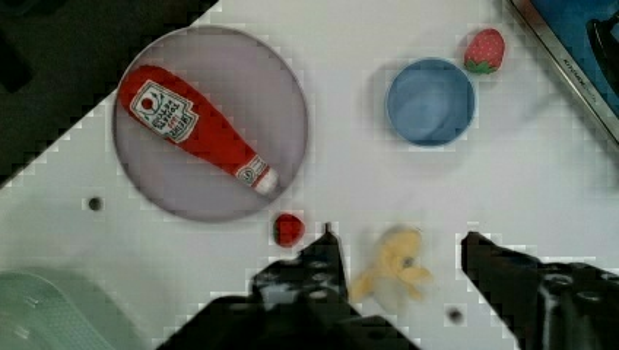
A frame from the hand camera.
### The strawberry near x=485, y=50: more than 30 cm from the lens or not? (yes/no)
Yes

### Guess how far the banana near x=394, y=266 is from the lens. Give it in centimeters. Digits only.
59.5

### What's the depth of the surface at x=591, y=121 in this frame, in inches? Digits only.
23.5

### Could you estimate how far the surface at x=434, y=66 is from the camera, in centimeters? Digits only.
58.0

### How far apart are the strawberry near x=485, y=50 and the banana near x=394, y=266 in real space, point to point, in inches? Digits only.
11.8

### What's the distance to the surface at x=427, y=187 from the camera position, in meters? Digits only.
0.598

